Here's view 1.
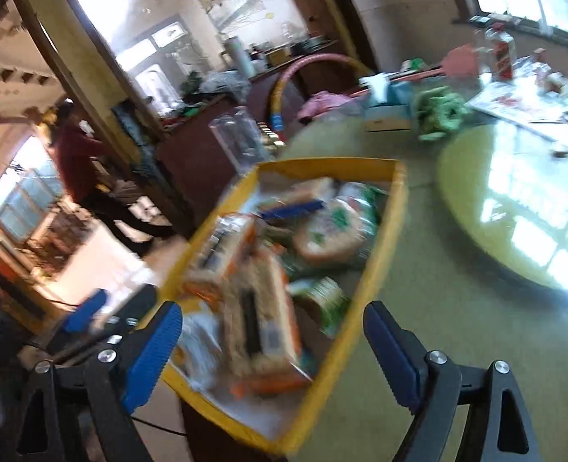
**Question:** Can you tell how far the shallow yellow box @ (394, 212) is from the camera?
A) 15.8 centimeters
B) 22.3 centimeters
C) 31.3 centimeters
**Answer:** B

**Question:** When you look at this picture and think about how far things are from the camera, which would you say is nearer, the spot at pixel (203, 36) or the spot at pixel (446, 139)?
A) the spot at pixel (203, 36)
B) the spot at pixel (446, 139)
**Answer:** B

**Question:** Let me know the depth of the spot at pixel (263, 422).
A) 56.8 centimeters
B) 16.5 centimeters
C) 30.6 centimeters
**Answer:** B

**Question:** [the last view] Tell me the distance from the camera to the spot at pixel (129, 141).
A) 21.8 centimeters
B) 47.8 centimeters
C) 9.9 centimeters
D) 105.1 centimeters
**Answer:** D

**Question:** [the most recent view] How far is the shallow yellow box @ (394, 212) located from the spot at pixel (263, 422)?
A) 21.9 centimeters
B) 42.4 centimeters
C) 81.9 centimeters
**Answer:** A

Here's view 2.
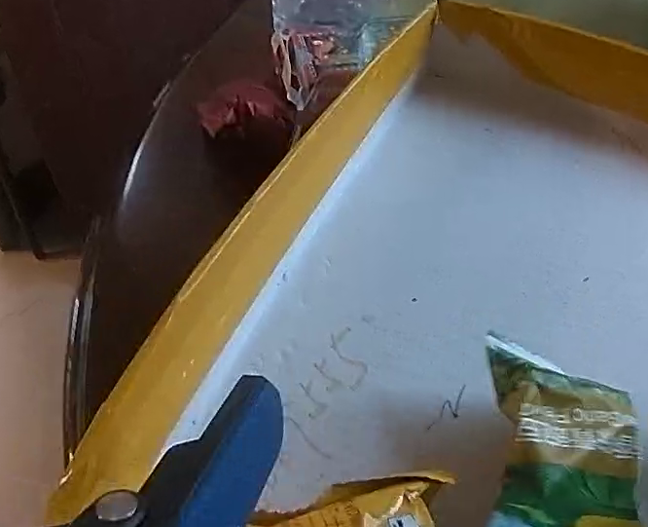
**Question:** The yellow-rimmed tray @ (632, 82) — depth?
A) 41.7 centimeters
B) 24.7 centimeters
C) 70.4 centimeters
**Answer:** B

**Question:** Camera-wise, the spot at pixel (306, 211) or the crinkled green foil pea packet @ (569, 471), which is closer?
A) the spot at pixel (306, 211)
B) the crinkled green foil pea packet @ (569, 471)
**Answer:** B

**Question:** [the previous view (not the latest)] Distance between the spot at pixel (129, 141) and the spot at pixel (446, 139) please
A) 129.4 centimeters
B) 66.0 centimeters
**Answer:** A

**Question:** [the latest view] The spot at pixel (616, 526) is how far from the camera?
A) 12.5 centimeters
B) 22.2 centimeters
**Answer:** A

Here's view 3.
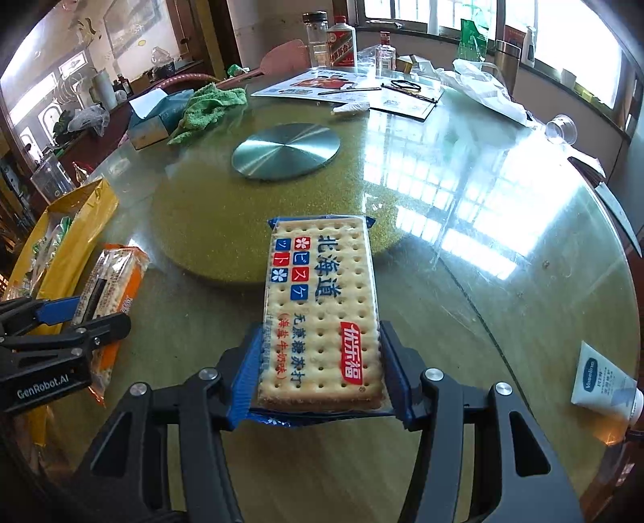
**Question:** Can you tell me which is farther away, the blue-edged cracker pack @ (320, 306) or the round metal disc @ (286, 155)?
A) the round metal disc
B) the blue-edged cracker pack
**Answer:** A

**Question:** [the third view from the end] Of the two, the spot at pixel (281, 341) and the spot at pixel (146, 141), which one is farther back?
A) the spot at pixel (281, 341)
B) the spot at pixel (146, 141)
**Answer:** B

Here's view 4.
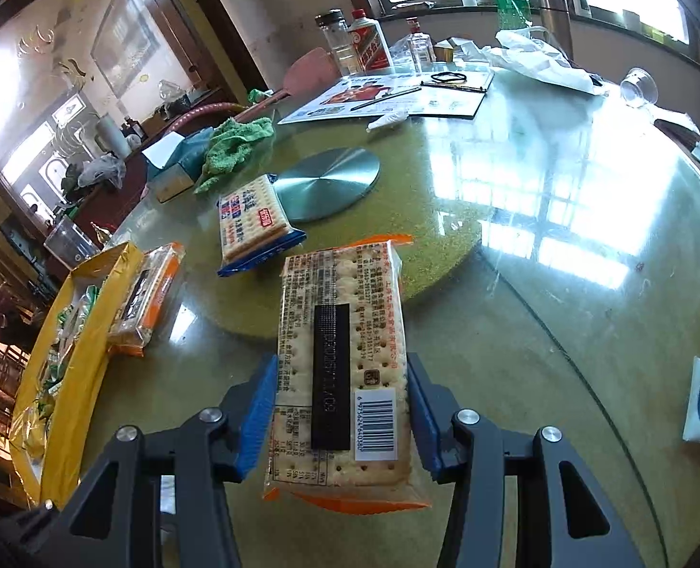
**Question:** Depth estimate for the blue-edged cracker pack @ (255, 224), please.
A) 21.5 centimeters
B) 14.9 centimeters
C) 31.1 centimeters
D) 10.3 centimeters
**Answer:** A

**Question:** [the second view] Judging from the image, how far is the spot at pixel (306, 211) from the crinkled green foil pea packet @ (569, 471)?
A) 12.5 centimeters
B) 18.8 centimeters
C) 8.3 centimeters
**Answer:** A

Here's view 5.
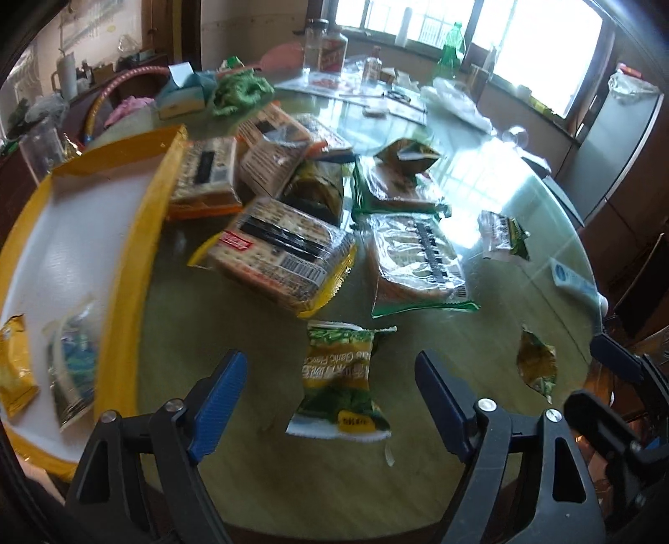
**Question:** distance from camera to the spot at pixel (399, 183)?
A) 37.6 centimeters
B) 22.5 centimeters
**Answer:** B

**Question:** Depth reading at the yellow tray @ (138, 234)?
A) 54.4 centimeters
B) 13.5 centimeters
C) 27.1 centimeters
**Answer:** B

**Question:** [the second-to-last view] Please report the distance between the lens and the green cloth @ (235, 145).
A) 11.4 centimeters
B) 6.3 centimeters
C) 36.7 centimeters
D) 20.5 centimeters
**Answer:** C

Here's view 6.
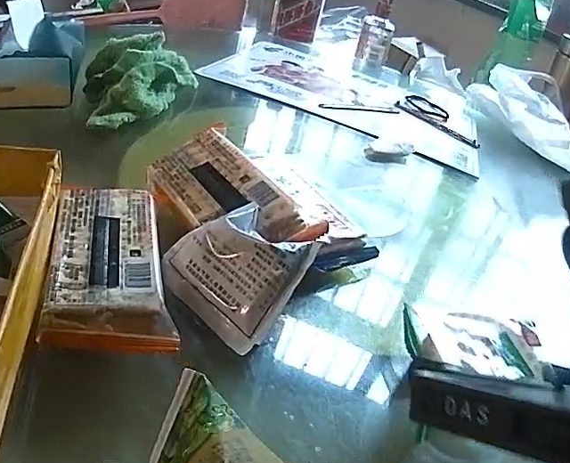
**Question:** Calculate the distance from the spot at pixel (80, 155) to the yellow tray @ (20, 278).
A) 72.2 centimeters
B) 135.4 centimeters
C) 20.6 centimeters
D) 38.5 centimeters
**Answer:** C

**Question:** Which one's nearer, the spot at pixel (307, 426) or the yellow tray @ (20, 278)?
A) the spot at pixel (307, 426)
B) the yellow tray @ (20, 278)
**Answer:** B

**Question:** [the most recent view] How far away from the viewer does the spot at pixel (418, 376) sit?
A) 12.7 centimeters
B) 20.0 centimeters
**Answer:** B

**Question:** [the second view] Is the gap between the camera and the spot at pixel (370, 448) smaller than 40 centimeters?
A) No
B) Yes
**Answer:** B

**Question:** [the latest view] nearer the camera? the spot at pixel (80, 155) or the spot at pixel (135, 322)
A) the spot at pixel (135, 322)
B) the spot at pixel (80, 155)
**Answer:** A

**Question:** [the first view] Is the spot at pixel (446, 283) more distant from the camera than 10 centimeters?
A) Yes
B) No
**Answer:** A

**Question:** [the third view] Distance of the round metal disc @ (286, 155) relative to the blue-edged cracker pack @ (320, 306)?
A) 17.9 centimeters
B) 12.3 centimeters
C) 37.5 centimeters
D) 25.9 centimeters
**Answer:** A

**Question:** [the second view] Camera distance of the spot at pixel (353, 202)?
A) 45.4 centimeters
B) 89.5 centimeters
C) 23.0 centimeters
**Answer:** C

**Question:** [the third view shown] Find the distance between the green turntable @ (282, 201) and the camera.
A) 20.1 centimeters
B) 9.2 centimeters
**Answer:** A

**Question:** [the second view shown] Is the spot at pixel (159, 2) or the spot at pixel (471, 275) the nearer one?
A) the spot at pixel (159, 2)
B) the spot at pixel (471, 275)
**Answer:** B

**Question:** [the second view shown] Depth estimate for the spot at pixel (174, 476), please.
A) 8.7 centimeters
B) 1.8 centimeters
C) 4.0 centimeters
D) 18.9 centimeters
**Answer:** A

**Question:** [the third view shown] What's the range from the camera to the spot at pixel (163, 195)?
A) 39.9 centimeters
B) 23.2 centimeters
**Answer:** B

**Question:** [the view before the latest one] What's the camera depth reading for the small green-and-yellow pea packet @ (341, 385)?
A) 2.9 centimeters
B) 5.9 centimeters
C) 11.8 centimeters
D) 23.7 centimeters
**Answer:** C

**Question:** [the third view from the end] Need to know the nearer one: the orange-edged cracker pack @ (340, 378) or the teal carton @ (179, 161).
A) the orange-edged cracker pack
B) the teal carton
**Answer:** A

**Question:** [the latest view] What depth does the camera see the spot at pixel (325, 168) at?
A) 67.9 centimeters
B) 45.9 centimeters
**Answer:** B

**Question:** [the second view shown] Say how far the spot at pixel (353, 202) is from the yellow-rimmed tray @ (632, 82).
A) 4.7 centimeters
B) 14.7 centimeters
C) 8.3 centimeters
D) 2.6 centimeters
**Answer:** B

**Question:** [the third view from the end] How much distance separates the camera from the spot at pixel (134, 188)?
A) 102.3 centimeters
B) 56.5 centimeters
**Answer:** A

